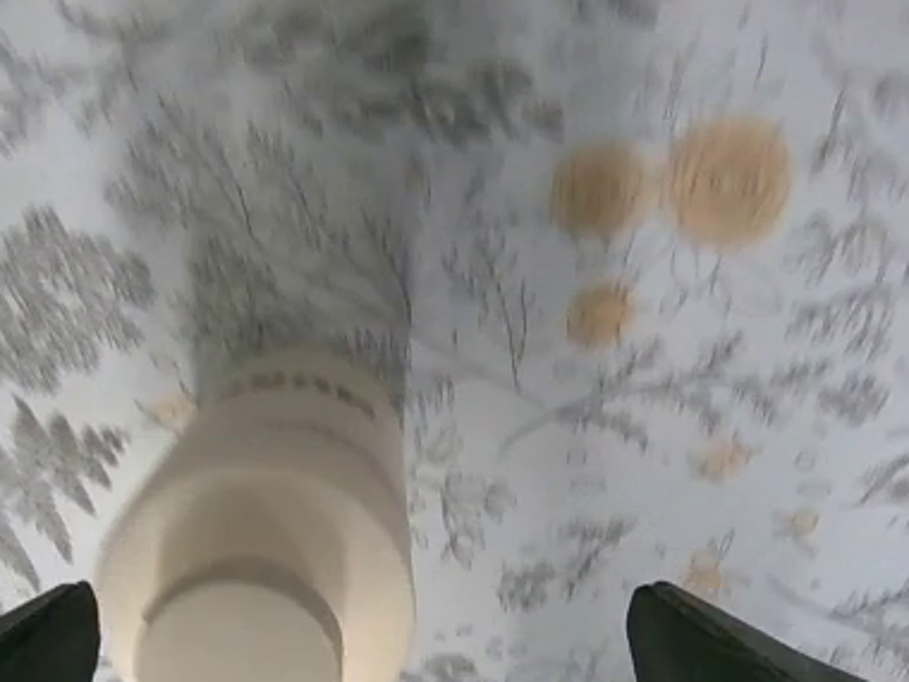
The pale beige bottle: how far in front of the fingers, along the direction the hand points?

0.7 inches.

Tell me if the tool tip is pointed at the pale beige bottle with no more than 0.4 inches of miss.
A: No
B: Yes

A

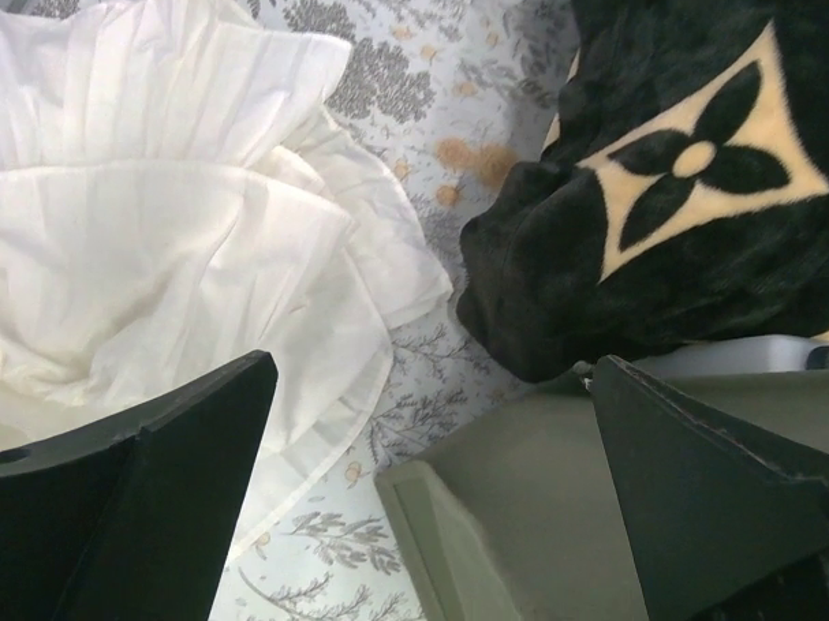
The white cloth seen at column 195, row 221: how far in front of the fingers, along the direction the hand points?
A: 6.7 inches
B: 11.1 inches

A

